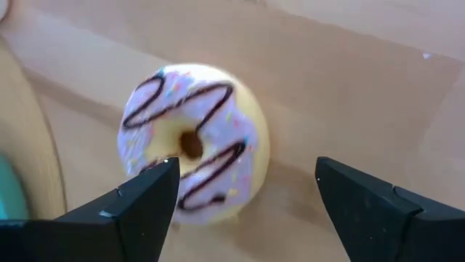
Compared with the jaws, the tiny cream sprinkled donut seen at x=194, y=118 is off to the left.
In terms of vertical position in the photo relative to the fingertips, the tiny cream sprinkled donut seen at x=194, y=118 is further up.
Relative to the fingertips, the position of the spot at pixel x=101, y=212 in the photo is lower.
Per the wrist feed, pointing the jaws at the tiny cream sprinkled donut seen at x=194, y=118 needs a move up.
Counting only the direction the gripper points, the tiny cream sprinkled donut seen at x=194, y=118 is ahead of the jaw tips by 0.009 m.
